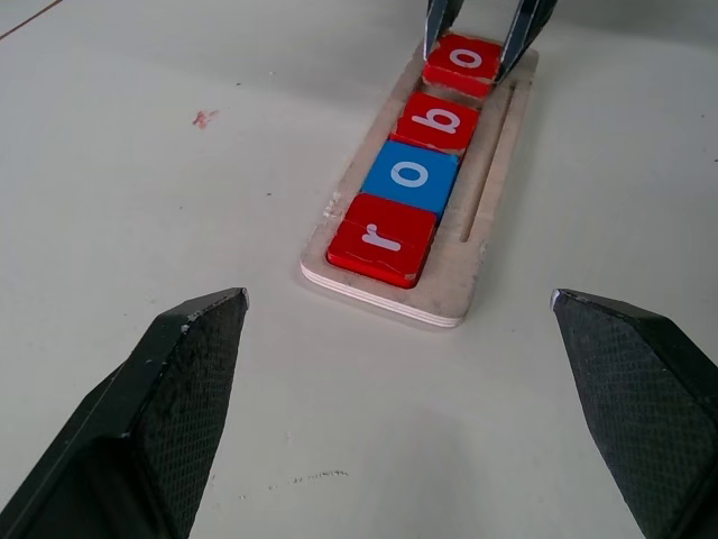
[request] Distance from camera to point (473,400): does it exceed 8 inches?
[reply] no
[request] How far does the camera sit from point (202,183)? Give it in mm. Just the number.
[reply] 173
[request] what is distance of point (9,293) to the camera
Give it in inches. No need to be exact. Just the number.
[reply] 6
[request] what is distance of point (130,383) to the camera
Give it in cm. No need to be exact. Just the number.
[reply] 6
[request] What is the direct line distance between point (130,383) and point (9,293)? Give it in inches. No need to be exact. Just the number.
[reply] 5
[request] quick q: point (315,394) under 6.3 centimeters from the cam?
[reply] no
